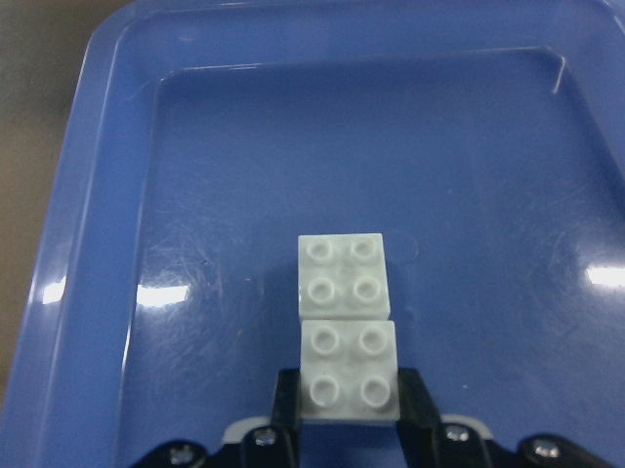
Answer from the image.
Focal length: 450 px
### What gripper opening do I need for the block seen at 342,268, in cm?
I'd estimate 3.1 centimeters.

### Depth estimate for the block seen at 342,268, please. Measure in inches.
Somewhere near 6.4 inches.

